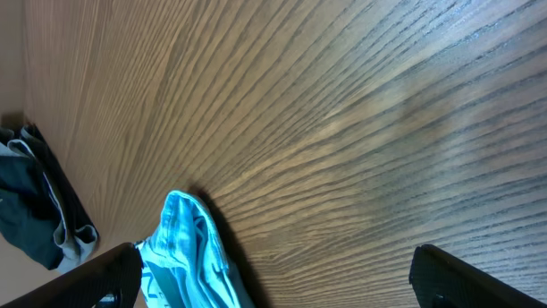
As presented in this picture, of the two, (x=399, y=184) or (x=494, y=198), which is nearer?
(x=494, y=198)

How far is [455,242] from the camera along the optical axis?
15.1 cm

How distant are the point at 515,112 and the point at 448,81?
29mm

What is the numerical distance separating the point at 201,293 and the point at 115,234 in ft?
1.067

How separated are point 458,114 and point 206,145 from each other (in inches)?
7.51

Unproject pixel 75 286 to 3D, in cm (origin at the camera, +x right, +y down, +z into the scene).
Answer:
(-4.5, 3.0, 6.6)

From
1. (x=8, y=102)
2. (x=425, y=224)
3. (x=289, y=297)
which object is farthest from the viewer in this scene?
(x=8, y=102)

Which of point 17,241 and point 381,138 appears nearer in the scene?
point 381,138

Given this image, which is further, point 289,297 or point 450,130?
point 289,297

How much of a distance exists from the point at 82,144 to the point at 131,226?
0.154m

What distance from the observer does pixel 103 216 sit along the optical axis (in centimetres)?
53.1

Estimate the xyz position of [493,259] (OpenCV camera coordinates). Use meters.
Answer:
(0.110, 0.052, 0.142)

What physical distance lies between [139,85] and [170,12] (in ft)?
0.310

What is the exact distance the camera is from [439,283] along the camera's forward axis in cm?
8.0

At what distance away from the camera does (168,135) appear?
0.291 m

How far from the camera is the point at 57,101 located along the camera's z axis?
468 millimetres

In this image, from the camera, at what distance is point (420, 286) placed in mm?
90

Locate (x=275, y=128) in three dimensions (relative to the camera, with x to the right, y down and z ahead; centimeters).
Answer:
(0.2, -1.8, 20.0)

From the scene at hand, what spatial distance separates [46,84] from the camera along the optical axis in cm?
47.3

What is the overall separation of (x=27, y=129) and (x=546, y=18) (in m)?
0.770

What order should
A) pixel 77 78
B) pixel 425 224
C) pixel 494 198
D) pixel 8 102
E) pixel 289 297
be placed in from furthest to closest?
pixel 8 102
pixel 77 78
pixel 289 297
pixel 425 224
pixel 494 198

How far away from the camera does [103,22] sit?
0.966ft

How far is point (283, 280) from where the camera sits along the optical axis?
0.255m
